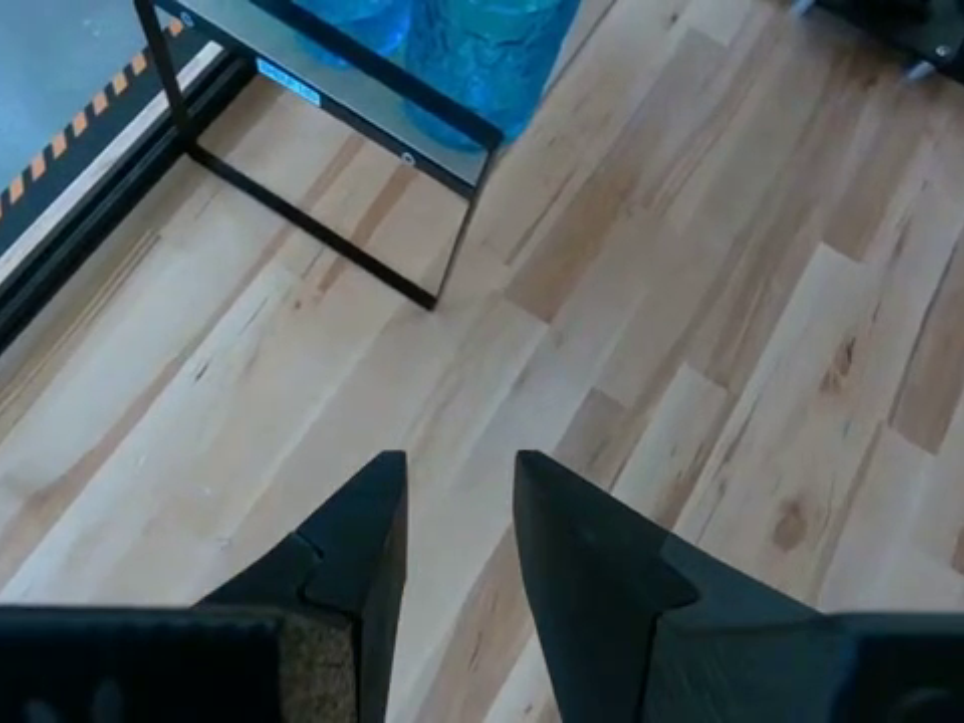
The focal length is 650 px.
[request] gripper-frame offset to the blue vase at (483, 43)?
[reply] 0.016 metres to the right; 0.086 metres up; 0.166 metres forward
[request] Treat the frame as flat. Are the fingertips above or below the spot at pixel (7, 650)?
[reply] above
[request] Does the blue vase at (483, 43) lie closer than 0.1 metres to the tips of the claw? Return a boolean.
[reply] false
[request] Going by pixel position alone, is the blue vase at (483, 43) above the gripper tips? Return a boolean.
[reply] true
